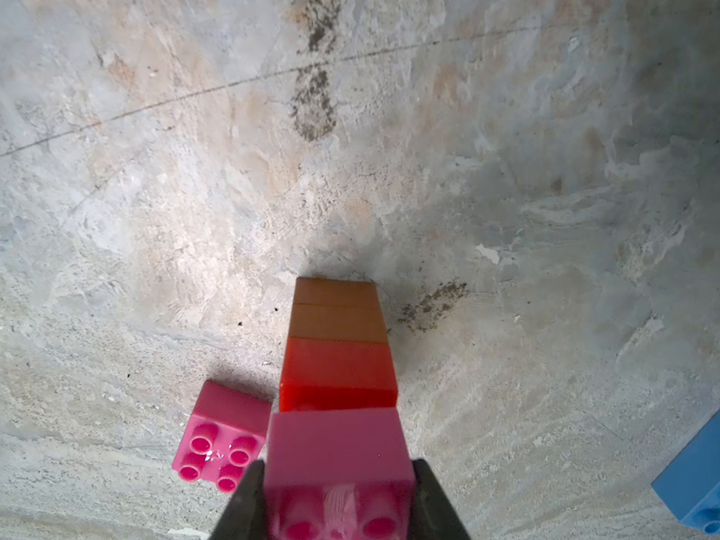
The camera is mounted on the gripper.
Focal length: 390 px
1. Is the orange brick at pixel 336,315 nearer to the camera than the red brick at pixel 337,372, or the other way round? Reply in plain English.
Between the red brick at pixel 337,372 and the orange brick at pixel 336,315, the lens is nearest to the red brick.
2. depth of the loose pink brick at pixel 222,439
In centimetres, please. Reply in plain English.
In this image, the depth of the loose pink brick at pixel 222,439 is roughly 15.6 centimetres.
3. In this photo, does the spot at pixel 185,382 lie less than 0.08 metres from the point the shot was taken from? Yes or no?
no
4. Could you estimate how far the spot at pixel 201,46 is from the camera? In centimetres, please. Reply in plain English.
The depth of the spot at pixel 201,46 is 11.6 centimetres.
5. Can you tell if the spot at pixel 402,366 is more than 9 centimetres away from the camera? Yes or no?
yes
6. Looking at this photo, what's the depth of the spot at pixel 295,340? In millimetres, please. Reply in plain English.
The spot at pixel 295,340 has a depth from the camera of 119 millimetres.
